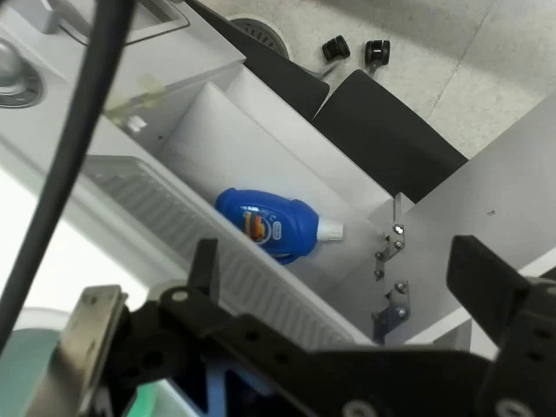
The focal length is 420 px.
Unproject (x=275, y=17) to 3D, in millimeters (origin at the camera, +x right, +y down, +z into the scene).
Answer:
(-5, -439, 975)

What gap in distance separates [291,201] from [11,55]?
0.922 feet

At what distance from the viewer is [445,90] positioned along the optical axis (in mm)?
946

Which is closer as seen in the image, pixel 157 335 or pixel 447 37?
pixel 157 335

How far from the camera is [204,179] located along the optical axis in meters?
0.45

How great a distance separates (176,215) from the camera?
0.22 m

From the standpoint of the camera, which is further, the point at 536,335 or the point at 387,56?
the point at 387,56

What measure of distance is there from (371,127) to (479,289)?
0.44 m

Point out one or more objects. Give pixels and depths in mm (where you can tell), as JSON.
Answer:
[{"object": "door hinges", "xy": [394, 313]}, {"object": "shelf", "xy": [236, 156], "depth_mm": 437}]

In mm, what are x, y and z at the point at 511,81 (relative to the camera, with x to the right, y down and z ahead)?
(486, -266, 911)

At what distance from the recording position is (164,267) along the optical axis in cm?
18.7

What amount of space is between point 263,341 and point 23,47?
23.4cm

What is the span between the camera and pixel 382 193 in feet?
1.74

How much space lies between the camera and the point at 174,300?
112 millimetres

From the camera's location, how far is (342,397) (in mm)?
74

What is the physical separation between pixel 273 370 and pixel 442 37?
0.98 m

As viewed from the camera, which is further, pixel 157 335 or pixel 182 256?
pixel 182 256

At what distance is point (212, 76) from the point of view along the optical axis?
1.384 feet
